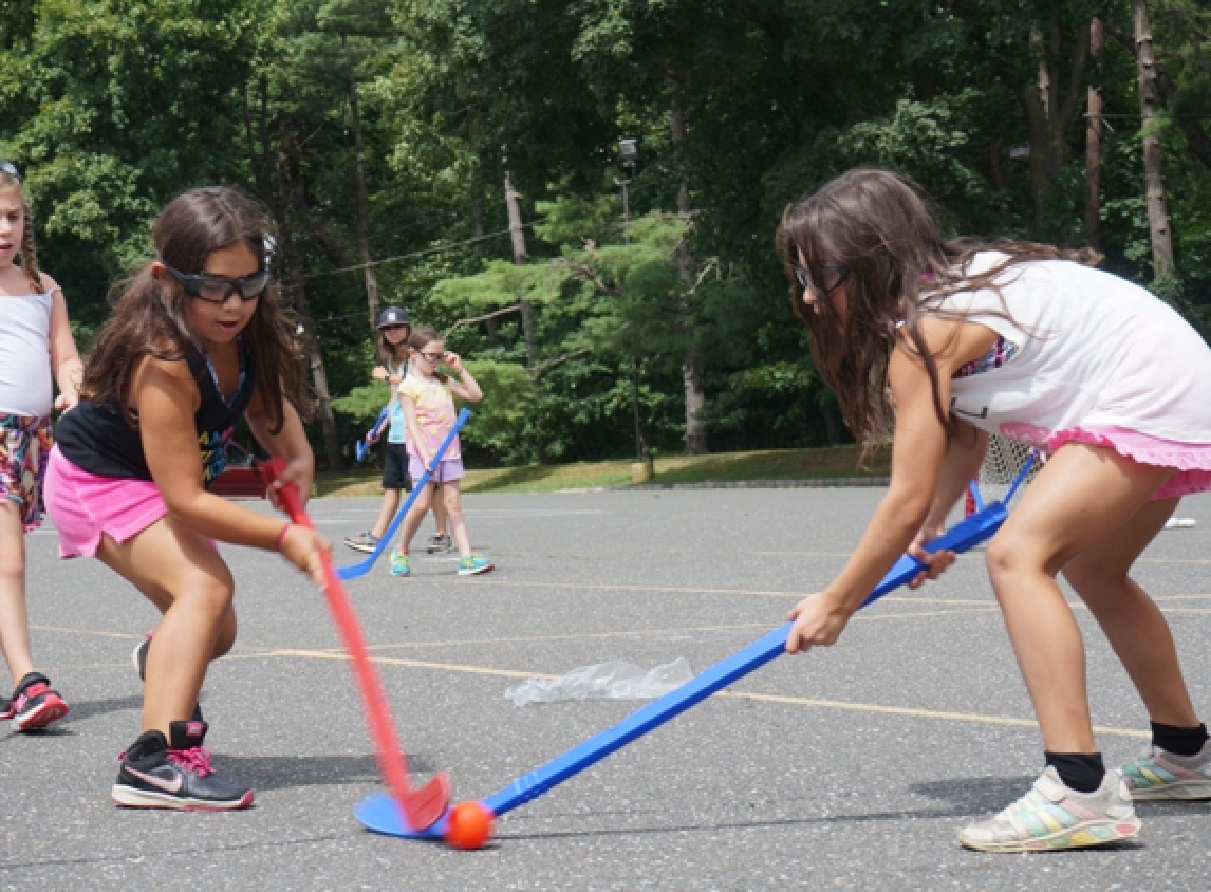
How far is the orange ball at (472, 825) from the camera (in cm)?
361.7
